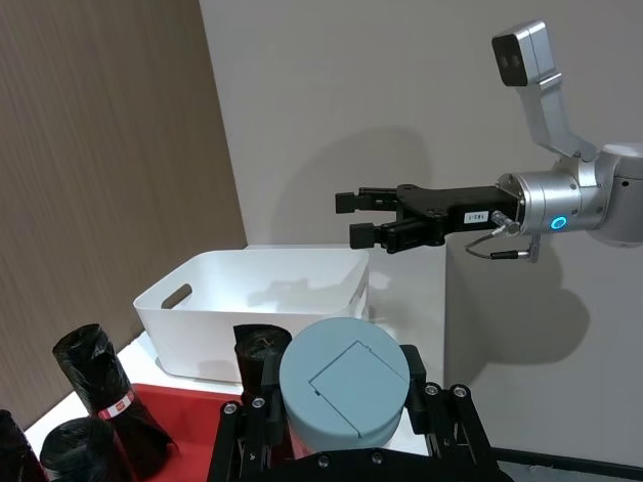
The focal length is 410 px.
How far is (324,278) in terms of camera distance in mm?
662

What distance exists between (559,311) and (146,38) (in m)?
1.03

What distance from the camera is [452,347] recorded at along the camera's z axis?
3.353 ft

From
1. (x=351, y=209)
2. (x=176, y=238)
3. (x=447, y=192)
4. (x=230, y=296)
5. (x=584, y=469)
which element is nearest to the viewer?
(x=447, y=192)

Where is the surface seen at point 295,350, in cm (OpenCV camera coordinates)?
(-1.1, 4.4, 16.4)

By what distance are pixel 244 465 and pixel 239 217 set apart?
89.6 cm

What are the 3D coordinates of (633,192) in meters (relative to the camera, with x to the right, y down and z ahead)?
(0.257, -0.040, 0.326)

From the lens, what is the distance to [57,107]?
54.3cm

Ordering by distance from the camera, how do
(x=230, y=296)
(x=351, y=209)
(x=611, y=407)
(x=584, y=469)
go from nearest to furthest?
(x=351, y=209), (x=230, y=296), (x=611, y=407), (x=584, y=469)

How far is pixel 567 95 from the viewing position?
29.67 inches

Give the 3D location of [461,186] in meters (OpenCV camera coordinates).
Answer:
(0.301, -0.117, 0.864)

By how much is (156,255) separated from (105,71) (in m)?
0.31

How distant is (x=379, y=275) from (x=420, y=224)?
1.632ft

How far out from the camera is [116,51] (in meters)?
0.64

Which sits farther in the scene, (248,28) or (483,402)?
(483,402)

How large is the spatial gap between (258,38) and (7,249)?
0.62 m

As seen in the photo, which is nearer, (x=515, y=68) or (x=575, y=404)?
(x=515, y=68)

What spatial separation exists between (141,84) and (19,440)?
1.911 ft

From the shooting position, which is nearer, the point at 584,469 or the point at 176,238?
the point at 176,238

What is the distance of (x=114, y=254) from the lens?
63.4 centimetres

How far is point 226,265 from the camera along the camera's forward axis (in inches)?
27.03

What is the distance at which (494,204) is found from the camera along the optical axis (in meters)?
0.33

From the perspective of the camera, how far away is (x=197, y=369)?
0.54 m
